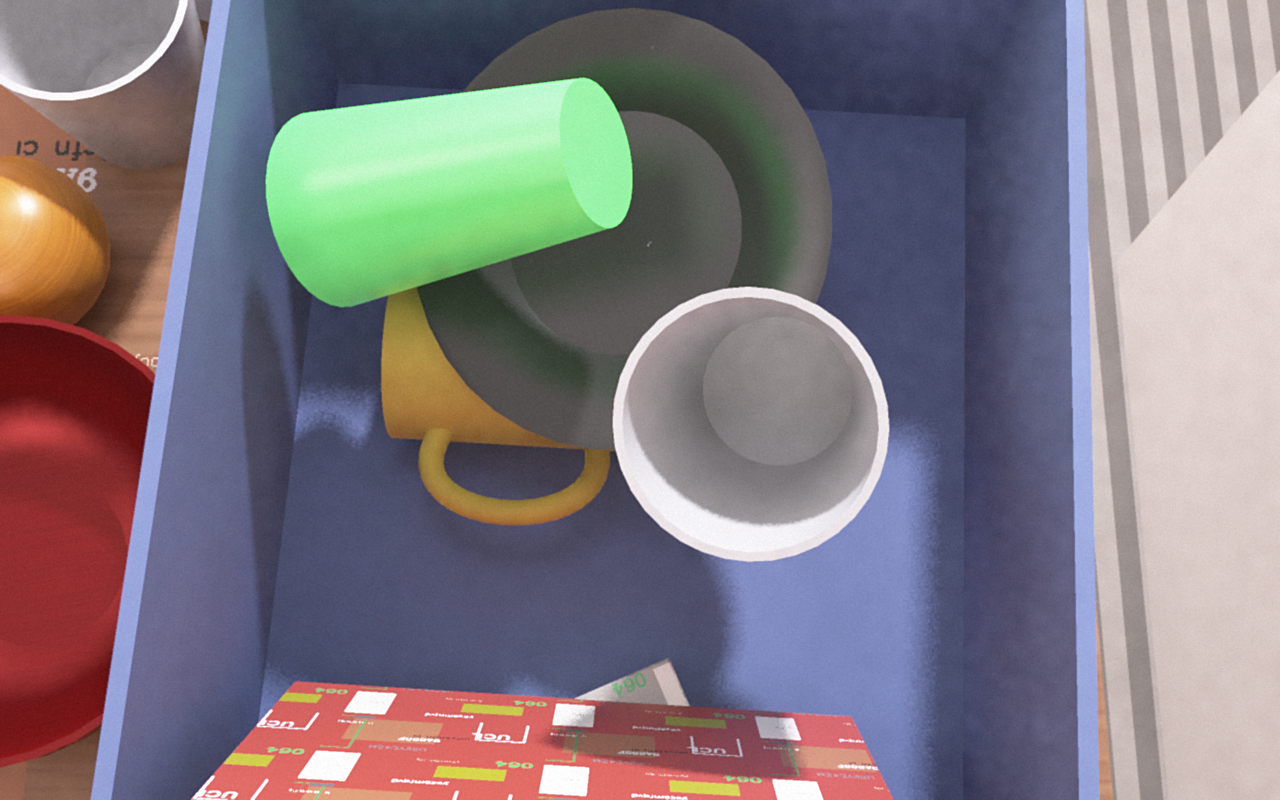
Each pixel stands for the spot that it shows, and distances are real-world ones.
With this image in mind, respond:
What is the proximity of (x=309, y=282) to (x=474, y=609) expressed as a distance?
0.542 feet

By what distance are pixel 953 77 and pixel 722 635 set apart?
26.0 centimetres

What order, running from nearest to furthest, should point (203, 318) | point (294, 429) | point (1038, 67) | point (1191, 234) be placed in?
point (203, 318)
point (1038, 67)
point (294, 429)
point (1191, 234)

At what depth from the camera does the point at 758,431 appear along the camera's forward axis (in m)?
0.55

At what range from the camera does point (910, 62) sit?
0.65m

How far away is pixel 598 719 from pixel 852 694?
0.12 metres

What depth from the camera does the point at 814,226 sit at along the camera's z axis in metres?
0.55

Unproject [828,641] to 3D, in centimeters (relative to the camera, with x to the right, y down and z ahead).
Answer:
(7.8, 10.0, 63.4)

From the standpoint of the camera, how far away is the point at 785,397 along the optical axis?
0.55 meters

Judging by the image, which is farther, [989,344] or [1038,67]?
[989,344]

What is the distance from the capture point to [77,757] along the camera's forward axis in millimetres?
623

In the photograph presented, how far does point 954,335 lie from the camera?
2.198 feet

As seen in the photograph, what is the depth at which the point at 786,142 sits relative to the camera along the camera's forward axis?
553 mm

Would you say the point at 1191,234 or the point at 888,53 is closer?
the point at 888,53

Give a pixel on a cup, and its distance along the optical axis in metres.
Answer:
(443, 185), 0.512 metres

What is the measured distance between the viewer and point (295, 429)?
0.66 metres

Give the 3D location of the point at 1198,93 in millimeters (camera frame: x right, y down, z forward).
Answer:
(586, -322, 1602)
